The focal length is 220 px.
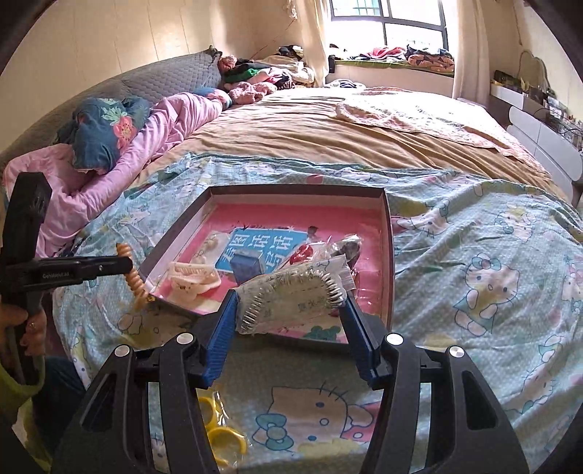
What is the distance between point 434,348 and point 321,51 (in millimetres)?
2700

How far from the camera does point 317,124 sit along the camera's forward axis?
0.675m

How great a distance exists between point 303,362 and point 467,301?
0.612 feet

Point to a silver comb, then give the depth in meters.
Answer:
(292, 299), 0.110 meters

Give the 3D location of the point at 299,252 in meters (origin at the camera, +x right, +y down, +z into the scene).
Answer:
(0.011, 0.014, 0.247)

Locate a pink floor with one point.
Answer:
(371, 243)

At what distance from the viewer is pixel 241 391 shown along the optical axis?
0.169 m

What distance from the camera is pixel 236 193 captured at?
380mm

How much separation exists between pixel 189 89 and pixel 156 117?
1.036 meters

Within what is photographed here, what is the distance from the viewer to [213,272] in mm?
261

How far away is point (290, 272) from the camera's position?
0.370 ft

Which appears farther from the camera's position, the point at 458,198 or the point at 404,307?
the point at 458,198

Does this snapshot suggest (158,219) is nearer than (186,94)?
Yes

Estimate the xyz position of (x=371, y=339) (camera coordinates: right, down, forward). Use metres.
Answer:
(0.030, 0.037, 0.074)

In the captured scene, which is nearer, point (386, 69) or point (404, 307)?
point (404, 307)

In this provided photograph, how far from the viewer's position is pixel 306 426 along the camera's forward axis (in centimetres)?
14.0

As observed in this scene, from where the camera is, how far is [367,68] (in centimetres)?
194.2

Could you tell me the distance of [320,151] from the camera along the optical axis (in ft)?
1.700

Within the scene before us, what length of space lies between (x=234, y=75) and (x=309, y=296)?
7.501 feet

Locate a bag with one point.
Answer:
(219,430)
